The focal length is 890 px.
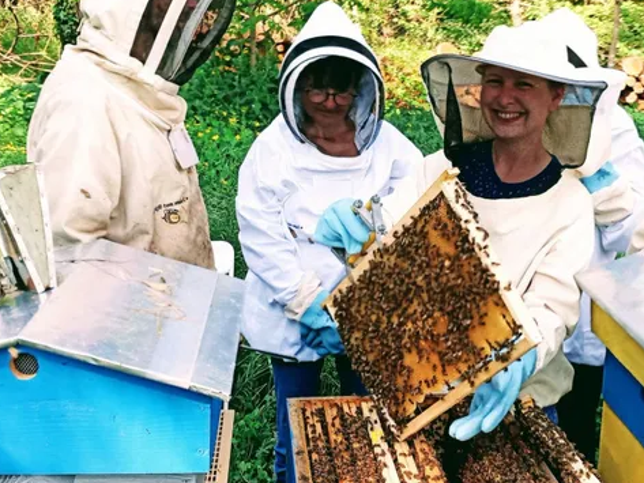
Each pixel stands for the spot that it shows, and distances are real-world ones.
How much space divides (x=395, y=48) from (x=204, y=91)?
5.78 meters

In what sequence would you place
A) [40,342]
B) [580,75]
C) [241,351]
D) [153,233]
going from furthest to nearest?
[241,351]
[153,233]
[580,75]
[40,342]

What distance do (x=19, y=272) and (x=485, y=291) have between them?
3.80 feet

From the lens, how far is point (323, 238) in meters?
3.13

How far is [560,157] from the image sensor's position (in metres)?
2.99

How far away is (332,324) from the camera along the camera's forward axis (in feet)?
10.9

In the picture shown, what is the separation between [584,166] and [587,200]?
0.11m

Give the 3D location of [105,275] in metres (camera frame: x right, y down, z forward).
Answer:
(-0.57, 0.09, 2.42)

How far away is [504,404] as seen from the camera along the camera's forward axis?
7.96 ft

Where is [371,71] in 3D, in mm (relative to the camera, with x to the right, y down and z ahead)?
(189, -644, 3413)

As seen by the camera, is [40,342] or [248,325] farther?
[248,325]

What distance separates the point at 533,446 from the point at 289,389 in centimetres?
128

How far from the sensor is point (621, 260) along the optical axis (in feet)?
8.94

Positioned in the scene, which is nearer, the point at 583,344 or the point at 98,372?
the point at 98,372

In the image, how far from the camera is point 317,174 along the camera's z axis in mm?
3501

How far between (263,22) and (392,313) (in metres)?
7.66

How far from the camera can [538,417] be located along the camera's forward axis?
269cm

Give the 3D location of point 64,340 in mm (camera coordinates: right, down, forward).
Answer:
(-541, 211, 1926)

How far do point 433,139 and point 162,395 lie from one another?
21.0 ft

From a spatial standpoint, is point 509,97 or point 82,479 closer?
point 82,479

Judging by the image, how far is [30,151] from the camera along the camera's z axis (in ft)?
10.4

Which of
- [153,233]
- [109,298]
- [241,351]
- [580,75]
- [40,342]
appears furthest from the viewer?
[241,351]

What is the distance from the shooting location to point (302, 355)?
3.48 metres
